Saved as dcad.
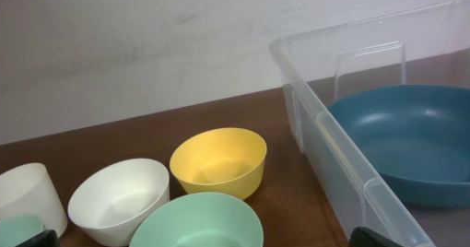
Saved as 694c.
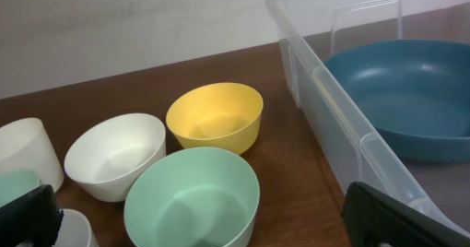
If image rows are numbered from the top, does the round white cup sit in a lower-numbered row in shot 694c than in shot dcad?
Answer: yes
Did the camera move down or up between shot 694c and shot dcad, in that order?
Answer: up
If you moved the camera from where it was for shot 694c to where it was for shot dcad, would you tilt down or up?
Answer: up
